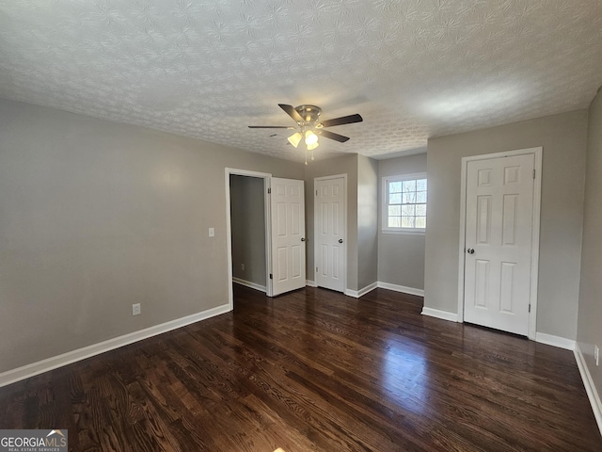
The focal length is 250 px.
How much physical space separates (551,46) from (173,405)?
345cm

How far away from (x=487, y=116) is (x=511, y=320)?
2.30 metres

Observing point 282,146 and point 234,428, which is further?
point 282,146

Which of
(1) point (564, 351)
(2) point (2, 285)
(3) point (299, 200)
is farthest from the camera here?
(3) point (299, 200)

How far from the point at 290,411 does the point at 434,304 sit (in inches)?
98.4

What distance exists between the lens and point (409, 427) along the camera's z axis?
1667mm

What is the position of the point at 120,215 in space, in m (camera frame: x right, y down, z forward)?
(-1.96, -0.12, 2.71)

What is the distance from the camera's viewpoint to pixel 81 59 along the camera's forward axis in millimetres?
1596

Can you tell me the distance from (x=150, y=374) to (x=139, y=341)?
76 centimetres

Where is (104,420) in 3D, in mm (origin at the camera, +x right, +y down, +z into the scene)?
(-1376, 1363, 1746)

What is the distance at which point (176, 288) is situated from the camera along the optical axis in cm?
316

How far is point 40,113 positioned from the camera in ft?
7.36

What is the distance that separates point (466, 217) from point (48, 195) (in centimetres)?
447

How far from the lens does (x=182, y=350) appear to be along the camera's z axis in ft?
8.63

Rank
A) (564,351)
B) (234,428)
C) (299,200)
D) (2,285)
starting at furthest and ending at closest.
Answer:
(299,200) → (564,351) → (2,285) → (234,428)

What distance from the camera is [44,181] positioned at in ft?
7.45

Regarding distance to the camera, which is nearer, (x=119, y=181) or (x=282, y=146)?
(x=119, y=181)

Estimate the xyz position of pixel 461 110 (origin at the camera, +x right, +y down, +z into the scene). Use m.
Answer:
(1.55, -1.11, 2.40)

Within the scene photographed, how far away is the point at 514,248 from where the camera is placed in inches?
111

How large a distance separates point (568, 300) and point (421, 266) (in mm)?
1847

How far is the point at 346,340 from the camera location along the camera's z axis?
9.16ft

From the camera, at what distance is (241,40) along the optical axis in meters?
1.42
